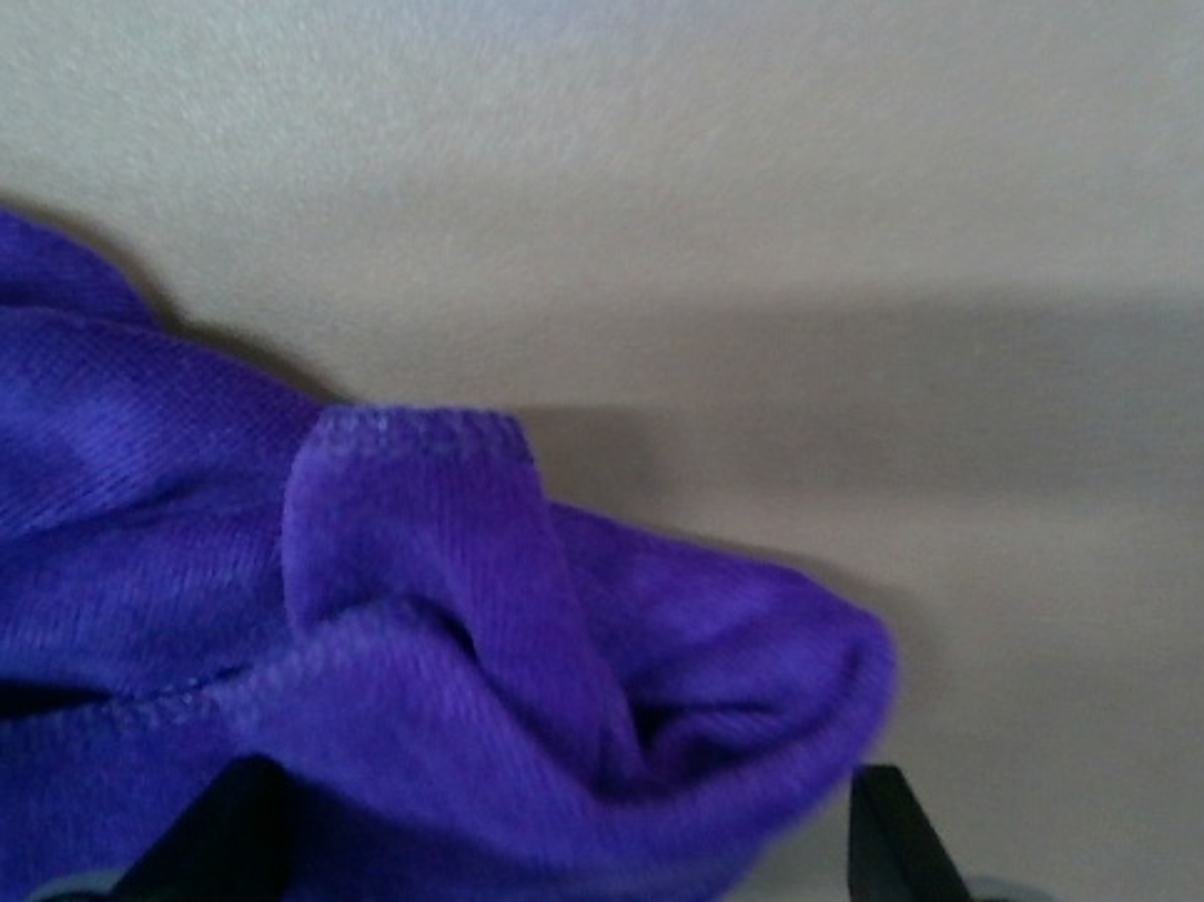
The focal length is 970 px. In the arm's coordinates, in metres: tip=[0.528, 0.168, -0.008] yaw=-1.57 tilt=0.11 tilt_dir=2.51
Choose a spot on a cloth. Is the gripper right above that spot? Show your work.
Cloth: at (130, 566)
Spot straight below the gripper: (575, 783)
Gap right in the picture ~ -0.058 m
Gap up in the picture ~ 0.047 m
Picture right, in the arm's axes = (cos(yaw), sin(yaw)) = (cos(-1.57), sin(-1.57)) = (0.001, -1.000)
Picture up, in the arm's axes = (-sin(yaw), cos(yaw)) = (1.000, 0.001)
Move = gap right * picture right + gap up * picture up = -0.058 * (0.001, -1.000) + 0.047 * (1.000, 0.001) = (0.047, 0.058) m
Target = tip + move = (0.528, 0.168) + (0.047, 0.058) = (0.575, 0.226) m
Distance to move = sqrt(0.047**2 + 0.058**2) = 0.075 m
Lined up (within 0.02 m)? 0.075 >= 0.02, so no
